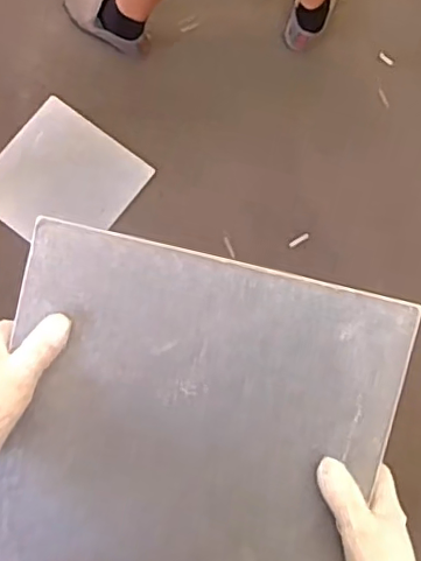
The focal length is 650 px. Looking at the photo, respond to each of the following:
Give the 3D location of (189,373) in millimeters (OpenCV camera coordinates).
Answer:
(-17, 73, 512)

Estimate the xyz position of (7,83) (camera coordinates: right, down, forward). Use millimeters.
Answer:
(-483, -470, 1512)

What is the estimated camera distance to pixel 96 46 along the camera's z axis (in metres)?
1.51

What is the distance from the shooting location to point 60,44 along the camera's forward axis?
4.972ft

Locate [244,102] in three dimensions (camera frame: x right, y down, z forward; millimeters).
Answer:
(79, -427, 1556)

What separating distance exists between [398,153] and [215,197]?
0.44 metres

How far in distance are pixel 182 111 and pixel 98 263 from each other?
43.32 inches

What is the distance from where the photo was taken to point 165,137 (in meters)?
1.49

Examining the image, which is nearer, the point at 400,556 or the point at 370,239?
the point at 400,556

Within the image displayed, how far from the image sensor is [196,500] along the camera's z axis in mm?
518

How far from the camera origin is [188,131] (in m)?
1.51

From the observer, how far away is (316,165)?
152.3cm

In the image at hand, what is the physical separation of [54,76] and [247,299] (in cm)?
119.3

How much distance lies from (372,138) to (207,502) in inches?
47.04

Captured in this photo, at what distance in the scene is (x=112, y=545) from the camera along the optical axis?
522 millimetres

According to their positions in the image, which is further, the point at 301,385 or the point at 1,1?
the point at 1,1

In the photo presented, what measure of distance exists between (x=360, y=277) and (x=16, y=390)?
116.4 cm

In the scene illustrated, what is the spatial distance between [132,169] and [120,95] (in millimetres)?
201

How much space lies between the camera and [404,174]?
1531 mm

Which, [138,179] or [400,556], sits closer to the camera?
[400,556]

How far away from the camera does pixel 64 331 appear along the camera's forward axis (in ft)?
1.66
